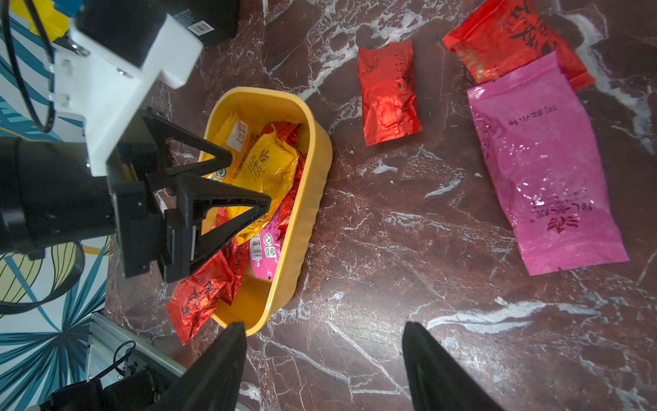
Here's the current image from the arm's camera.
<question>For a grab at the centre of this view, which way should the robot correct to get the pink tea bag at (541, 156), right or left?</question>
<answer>right</answer>
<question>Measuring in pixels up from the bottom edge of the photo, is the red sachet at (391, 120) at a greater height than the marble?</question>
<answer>yes</answer>
